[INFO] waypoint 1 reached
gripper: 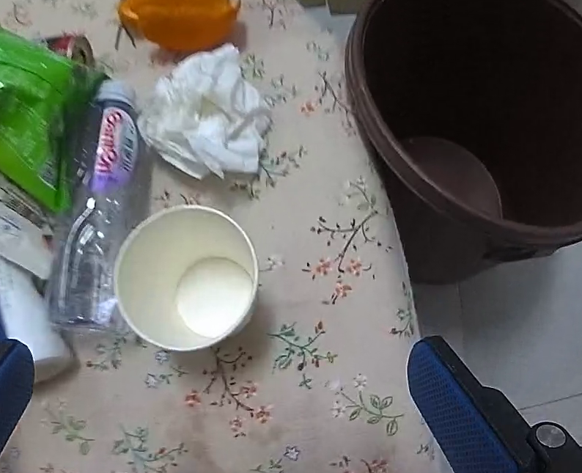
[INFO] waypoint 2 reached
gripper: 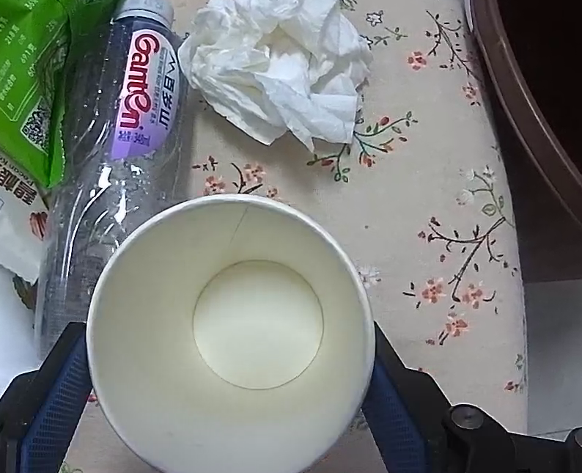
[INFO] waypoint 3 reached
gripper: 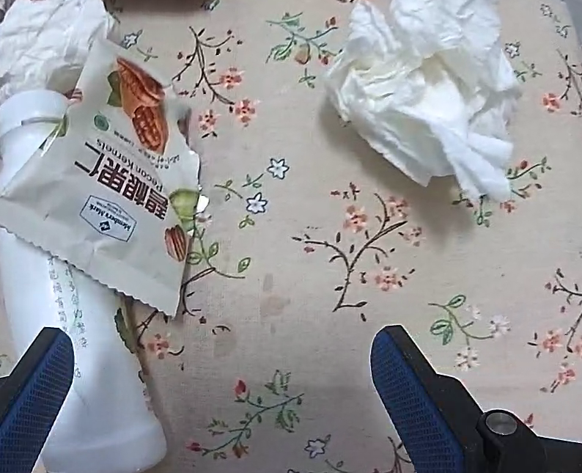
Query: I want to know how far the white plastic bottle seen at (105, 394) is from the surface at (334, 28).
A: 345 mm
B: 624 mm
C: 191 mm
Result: C: 191 mm
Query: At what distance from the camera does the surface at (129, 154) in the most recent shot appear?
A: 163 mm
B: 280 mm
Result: A: 163 mm
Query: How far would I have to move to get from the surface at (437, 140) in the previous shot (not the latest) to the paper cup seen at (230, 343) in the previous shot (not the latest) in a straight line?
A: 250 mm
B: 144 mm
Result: B: 144 mm
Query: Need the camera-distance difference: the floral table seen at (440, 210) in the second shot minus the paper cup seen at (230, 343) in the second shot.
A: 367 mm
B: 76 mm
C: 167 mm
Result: B: 76 mm
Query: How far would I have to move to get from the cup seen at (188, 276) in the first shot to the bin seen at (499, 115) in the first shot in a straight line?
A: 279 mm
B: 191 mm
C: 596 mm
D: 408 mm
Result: D: 408 mm
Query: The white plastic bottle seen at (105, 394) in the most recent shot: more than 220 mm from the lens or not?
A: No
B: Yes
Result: A: No
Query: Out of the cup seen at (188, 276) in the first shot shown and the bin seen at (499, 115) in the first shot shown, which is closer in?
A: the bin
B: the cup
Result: B: the cup
